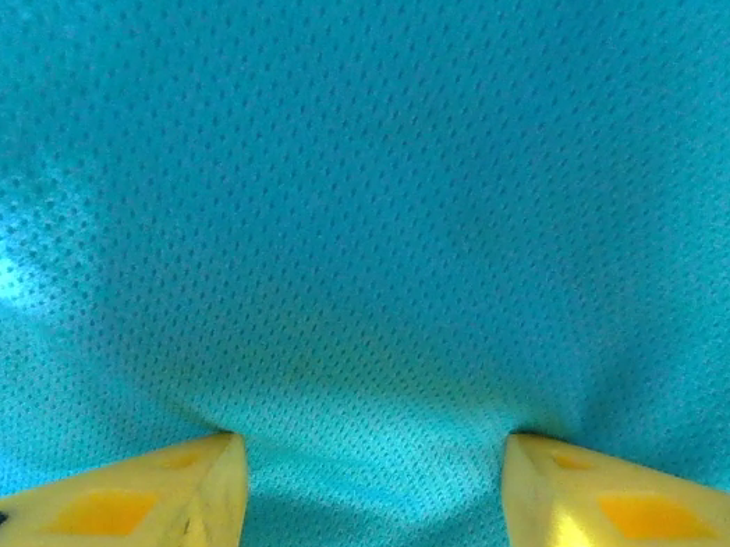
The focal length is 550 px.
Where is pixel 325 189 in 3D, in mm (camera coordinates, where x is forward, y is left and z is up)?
(75, 5, 11)

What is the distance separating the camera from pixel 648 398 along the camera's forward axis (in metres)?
0.09

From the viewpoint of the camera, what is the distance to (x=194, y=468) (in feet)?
0.25

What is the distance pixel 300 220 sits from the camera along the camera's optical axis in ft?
0.25

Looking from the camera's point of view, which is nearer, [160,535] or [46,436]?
[160,535]

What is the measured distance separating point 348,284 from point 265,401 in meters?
0.02

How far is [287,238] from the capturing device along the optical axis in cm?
7.8

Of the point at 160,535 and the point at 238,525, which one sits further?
the point at 238,525

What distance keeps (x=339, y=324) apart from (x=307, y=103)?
1.27 inches

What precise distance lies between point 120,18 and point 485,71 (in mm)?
46

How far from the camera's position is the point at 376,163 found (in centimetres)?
7.4

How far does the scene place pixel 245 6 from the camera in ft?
0.21

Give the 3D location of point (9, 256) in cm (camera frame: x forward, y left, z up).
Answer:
(7.6, 4.9, 0.2)

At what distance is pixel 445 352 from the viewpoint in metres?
0.09

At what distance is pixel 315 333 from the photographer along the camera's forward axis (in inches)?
3.27

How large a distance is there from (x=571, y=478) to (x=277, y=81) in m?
0.07

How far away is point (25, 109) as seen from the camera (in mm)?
71

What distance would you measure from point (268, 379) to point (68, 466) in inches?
1.56

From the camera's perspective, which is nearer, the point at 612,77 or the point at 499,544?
the point at 612,77

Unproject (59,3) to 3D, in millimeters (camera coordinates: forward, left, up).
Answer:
(66, 37, 33)

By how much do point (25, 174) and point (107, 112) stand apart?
0.048 feet
